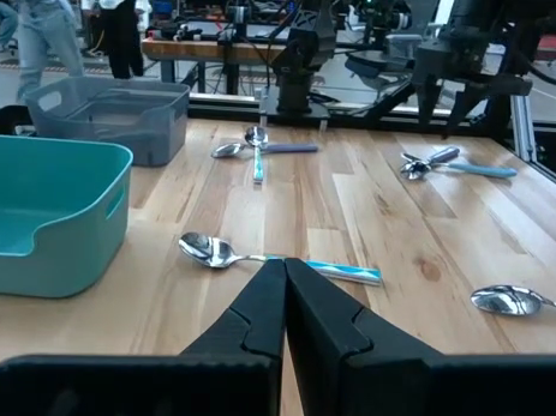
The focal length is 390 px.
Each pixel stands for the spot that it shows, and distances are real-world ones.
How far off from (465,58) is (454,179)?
158 millimetres

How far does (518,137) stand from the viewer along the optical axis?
657 mm

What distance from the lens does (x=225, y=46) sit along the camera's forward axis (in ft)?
5.237

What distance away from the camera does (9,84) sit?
11.356 ft

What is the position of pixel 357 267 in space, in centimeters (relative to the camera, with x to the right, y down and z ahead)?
(6.8, 5.2, 34.6)

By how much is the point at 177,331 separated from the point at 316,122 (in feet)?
1.671

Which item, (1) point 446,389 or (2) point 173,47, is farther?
(2) point 173,47

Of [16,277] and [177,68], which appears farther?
[177,68]

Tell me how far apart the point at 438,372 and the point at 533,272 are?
40.8 cm

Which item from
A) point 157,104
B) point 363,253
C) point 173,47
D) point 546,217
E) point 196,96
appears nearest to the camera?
point 363,253

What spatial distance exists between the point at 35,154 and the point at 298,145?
35.6 centimetres

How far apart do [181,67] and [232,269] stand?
82.53 inches

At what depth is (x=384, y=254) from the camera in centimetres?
38.0

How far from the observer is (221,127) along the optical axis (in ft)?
2.187

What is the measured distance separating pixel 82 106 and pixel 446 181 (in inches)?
22.00

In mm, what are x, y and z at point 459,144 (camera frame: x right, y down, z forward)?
(309, -109, 687)

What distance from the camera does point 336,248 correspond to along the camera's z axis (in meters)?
0.383

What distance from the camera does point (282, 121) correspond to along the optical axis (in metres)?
0.699

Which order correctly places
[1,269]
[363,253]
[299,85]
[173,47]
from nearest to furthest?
[1,269]
[363,253]
[299,85]
[173,47]

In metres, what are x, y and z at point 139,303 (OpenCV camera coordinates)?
(-0.107, 0.074, 0.294)

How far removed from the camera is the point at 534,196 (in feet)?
1.718

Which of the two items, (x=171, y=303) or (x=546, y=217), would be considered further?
(x=546, y=217)

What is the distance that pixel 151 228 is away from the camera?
384mm
